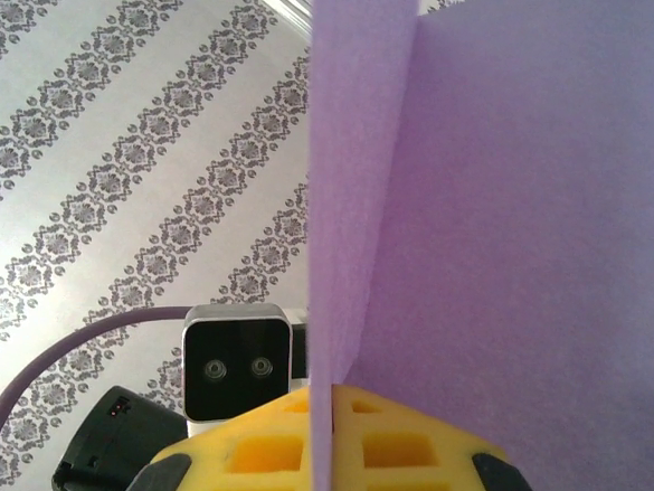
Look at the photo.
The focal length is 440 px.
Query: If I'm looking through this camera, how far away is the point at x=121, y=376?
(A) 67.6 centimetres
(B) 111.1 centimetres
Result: A
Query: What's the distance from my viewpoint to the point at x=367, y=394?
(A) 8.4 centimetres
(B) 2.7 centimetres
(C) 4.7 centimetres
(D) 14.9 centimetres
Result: A
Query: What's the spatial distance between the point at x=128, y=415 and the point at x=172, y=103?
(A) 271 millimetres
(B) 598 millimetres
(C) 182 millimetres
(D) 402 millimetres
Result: B
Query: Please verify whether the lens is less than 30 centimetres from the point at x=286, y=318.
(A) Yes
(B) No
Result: A
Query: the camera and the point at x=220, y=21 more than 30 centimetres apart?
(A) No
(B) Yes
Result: B
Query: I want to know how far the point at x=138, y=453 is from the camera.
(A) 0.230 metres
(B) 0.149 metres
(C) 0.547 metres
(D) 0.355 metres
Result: A
